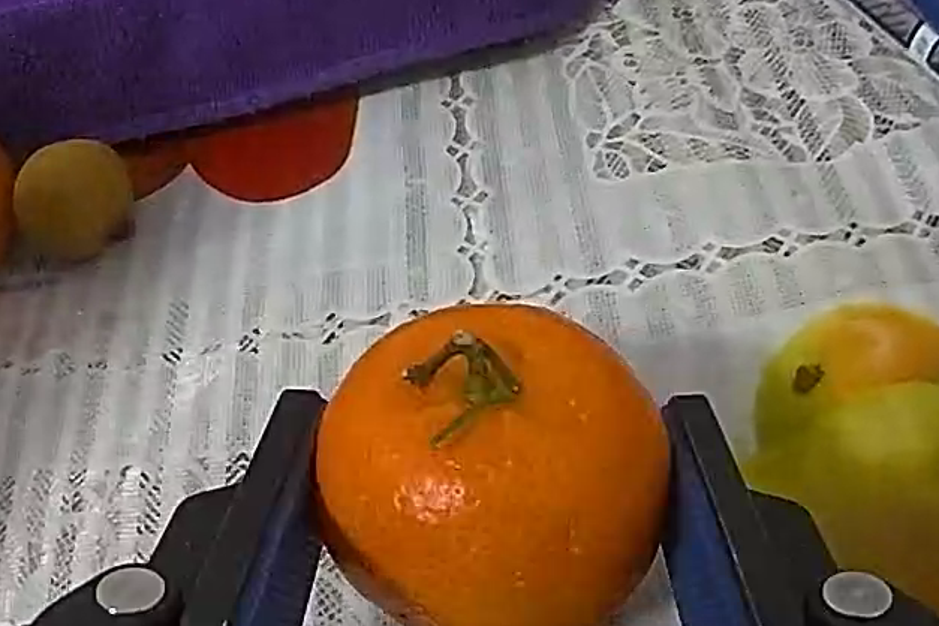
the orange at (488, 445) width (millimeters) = 39
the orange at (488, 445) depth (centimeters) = 9.1
